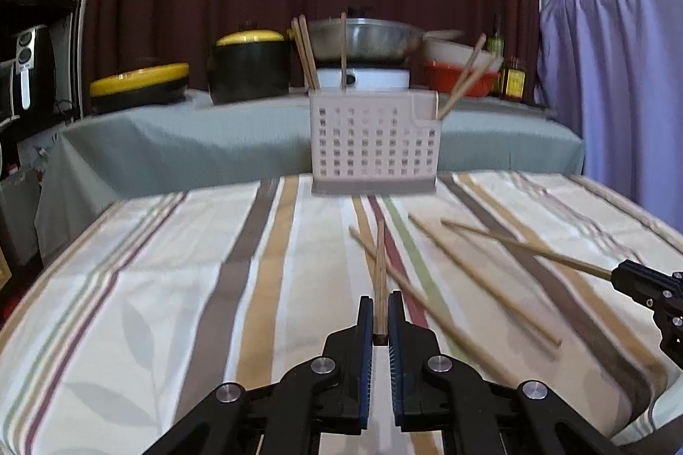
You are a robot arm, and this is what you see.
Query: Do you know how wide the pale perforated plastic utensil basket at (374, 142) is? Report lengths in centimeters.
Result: about 17.9 cm
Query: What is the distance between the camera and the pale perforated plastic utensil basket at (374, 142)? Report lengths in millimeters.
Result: about 402 mm
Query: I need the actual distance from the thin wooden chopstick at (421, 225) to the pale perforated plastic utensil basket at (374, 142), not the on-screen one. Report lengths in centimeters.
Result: about 13.4 cm
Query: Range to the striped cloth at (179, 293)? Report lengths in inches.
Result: about 8.8 in
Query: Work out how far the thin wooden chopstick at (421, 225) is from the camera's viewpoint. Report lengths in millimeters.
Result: about 356 mm
